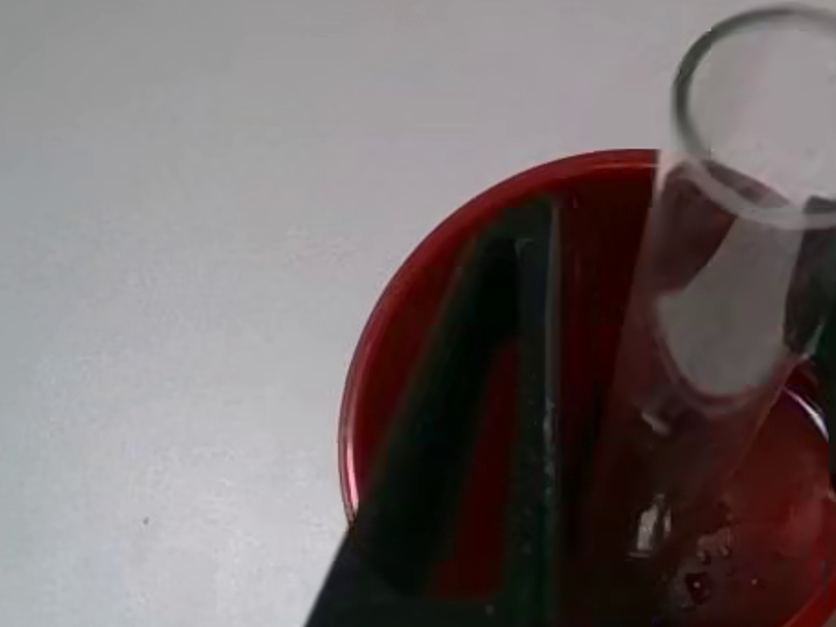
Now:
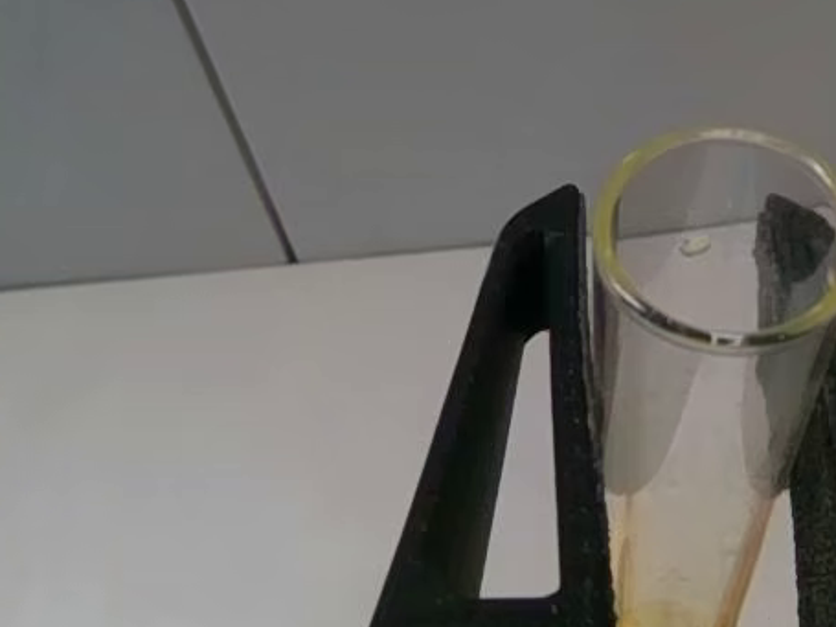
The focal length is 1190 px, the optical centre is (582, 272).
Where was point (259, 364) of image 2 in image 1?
out of view
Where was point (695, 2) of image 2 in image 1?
out of view
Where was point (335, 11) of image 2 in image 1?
out of view
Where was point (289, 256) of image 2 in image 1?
out of view
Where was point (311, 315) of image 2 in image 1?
out of view
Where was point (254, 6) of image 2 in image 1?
out of view
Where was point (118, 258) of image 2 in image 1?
out of view
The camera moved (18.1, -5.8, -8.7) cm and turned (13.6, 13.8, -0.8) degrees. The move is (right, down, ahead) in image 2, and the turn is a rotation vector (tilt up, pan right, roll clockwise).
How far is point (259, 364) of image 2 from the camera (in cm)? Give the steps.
Match in image 1: out of view, so can't triangulate
Depth: about 40.2 cm
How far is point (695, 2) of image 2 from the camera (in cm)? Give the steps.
Match in image 1: out of view, so can't triangulate
Depth: about 33.0 cm
